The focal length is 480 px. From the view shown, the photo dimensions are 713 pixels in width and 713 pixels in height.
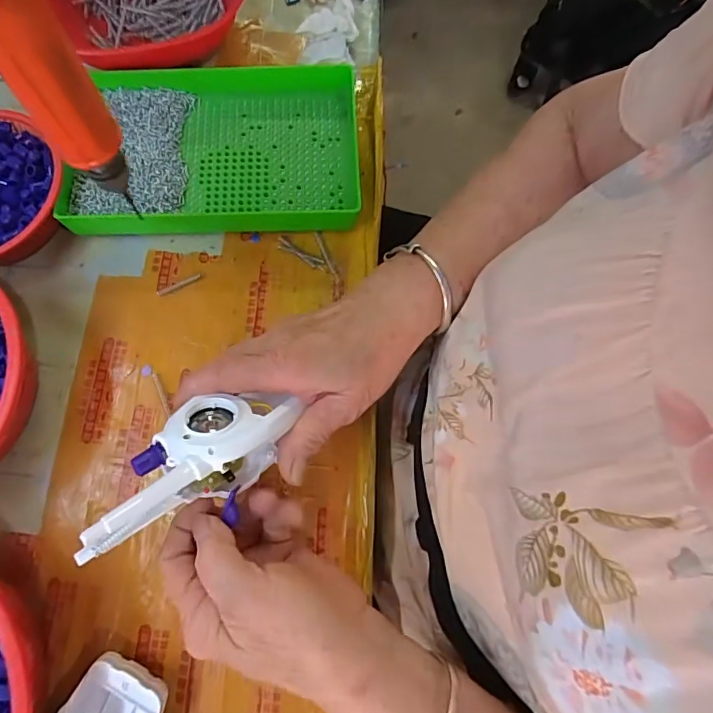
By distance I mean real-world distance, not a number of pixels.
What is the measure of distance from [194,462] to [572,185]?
0.293m

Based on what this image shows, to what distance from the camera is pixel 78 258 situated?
36.5 cm

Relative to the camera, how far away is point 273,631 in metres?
0.230

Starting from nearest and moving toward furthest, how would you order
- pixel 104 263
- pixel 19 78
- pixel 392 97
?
1. pixel 19 78
2. pixel 104 263
3. pixel 392 97

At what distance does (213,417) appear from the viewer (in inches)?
10.99

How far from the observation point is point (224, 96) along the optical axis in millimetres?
400

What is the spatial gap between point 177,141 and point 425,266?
0.818 feet

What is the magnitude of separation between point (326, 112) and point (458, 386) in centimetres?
27.3

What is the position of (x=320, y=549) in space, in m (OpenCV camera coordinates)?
(-0.028, 0.129, 0.341)

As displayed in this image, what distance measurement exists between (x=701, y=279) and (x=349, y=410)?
176 millimetres

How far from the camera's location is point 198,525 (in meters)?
0.268

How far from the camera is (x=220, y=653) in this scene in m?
0.237

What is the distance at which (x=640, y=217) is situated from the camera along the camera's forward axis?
224mm

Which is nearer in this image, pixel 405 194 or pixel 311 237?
pixel 311 237

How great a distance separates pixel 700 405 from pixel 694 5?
1539 millimetres

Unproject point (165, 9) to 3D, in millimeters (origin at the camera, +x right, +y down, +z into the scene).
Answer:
(-184, -335, 404)

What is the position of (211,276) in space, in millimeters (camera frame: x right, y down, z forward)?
(-122, -68, 376)

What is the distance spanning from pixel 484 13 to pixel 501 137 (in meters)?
0.393

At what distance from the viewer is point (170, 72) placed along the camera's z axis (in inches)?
14.76

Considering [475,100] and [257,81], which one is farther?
[475,100]

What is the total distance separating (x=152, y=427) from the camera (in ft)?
1.127

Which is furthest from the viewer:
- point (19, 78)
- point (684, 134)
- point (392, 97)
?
point (392, 97)

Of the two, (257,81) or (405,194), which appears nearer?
(257,81)
